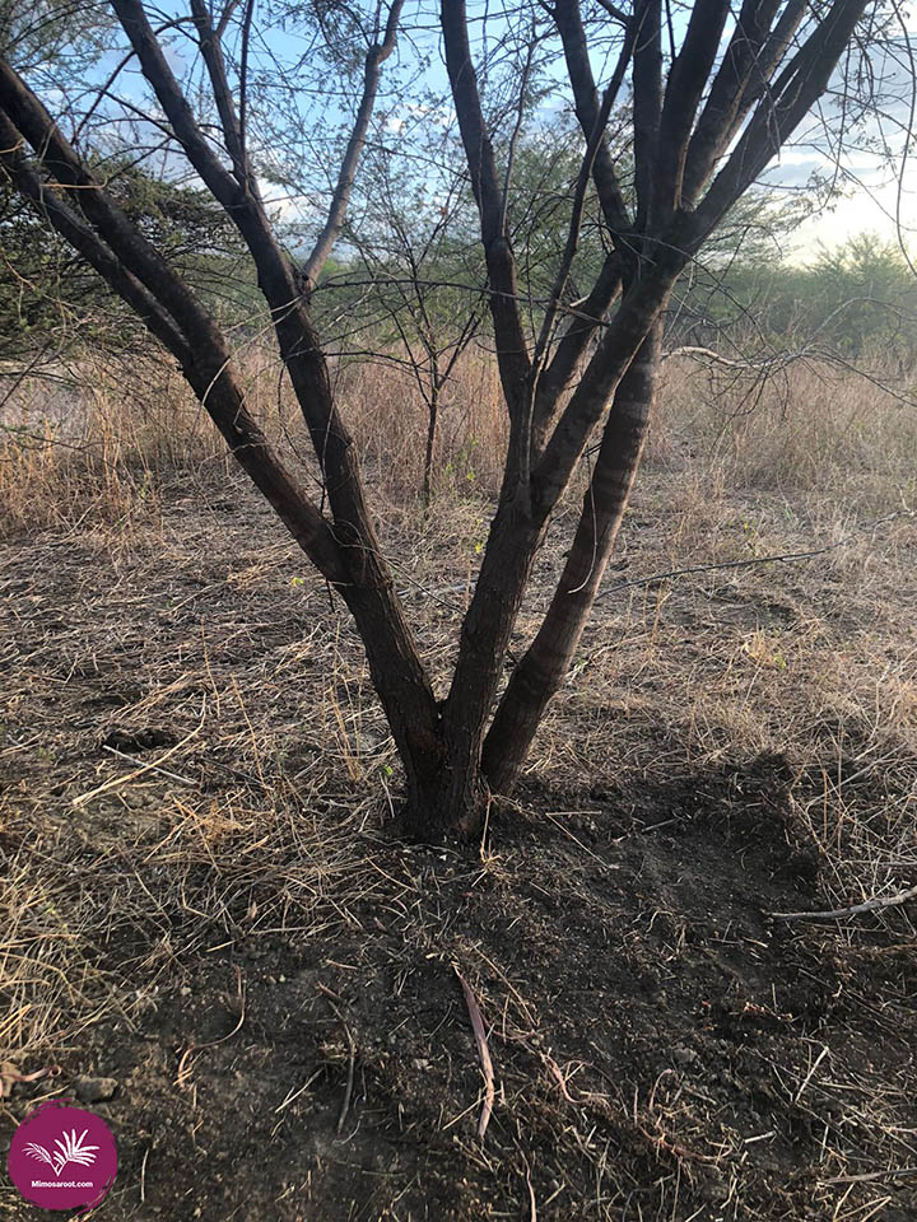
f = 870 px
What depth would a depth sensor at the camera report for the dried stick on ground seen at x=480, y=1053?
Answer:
Roughly 1.8 metres
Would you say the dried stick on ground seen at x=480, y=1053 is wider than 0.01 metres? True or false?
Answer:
True
